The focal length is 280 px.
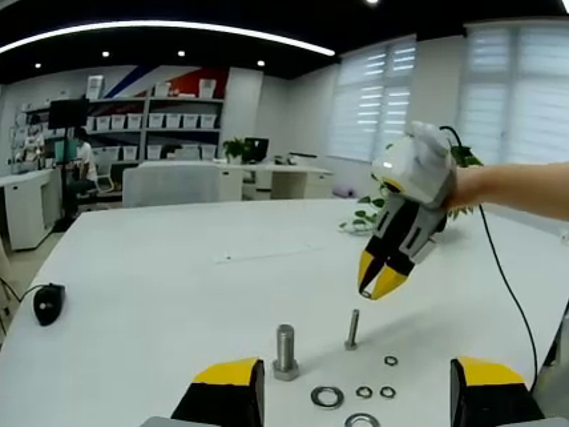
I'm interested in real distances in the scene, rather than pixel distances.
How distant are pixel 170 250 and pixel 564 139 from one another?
2.738 m

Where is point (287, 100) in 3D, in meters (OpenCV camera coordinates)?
(-0.015, -2.464, 5.829)

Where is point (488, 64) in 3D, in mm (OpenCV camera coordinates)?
(1945, -1617, 2016)

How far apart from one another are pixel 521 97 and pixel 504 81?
0.261 meters

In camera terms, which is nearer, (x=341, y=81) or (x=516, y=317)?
(x=516, y=317)

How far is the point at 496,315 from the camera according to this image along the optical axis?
1.316 ft

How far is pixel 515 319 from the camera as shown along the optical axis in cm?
37.9

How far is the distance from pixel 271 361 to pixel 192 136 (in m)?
5.225

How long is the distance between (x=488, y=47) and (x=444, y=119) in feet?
3.307

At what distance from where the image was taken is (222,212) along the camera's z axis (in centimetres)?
103.4

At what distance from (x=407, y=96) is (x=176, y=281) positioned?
138.04 inches

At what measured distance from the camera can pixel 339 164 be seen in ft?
13.838

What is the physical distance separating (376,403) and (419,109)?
332.5 cm

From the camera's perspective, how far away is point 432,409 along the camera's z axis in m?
0.222

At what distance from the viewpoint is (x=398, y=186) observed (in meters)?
0.264

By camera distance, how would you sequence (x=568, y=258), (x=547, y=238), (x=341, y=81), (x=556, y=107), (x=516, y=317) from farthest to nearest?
(x=341, y=81)
(x=556, y=107)
(x=547, y=238)
(x=568, y=258)
(x=516, y=317)

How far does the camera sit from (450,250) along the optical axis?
2.577 ft

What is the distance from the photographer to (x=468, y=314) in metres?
0.415

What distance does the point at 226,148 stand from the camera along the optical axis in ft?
10.826

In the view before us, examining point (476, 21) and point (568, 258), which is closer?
point (568, 258)

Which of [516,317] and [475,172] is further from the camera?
[516,317]

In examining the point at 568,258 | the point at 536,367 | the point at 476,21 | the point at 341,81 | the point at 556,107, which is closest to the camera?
the point at 536,367

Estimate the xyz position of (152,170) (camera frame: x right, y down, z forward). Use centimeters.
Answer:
(-56.5, -18.4, 109.0)
